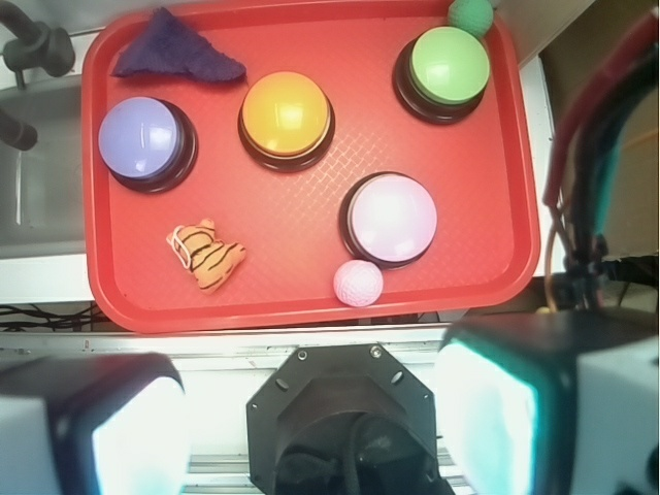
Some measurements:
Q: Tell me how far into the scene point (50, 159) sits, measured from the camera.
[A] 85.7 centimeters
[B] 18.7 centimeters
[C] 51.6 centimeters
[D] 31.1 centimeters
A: [D] 31.1 centimeters
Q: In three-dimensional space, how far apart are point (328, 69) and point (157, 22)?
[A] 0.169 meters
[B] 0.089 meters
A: [A] 0.169 meters
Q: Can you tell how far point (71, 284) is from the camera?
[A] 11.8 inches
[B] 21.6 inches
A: [A] 11.8 inches
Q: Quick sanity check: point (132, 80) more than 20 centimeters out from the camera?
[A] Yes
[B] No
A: [A] Yes
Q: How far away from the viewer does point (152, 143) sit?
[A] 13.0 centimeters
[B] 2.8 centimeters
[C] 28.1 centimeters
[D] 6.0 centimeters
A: [C] 28.1 centimeters
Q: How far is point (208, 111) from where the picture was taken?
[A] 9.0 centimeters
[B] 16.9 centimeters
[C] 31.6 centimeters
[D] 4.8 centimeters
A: [C] 31.6 centimeters
